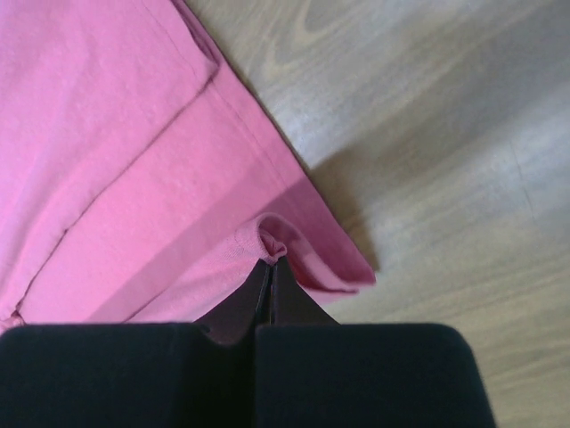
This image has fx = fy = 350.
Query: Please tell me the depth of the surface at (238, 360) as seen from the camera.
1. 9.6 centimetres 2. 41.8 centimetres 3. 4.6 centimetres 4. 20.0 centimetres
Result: 3
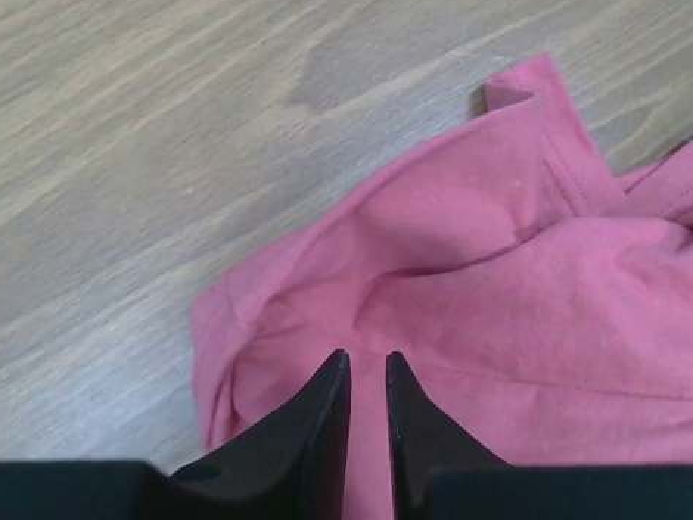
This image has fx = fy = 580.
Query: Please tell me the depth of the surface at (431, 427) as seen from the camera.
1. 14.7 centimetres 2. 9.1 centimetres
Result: 2
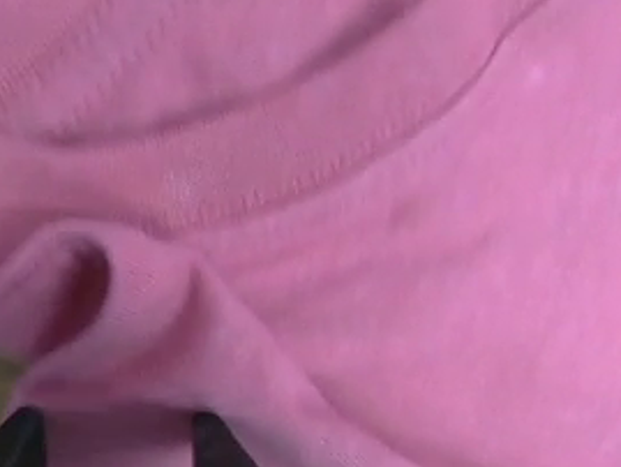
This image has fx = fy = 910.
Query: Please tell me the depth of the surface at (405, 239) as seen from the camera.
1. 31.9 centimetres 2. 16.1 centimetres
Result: 2
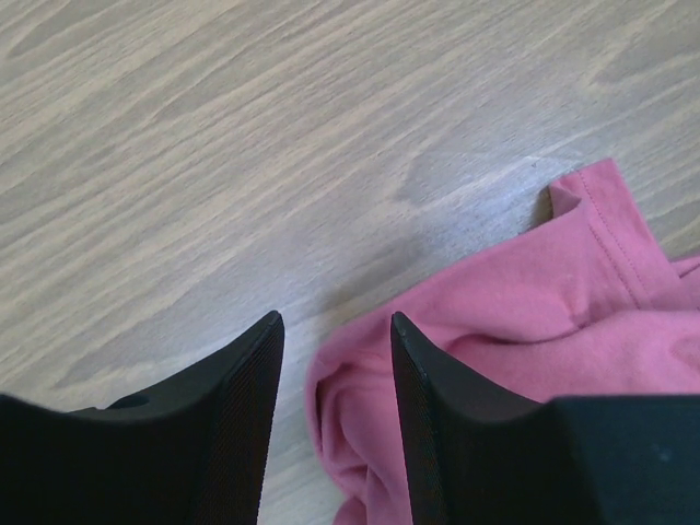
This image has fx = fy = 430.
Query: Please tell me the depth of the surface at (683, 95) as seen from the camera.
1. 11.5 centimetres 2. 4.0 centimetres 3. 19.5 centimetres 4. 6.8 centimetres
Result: 3
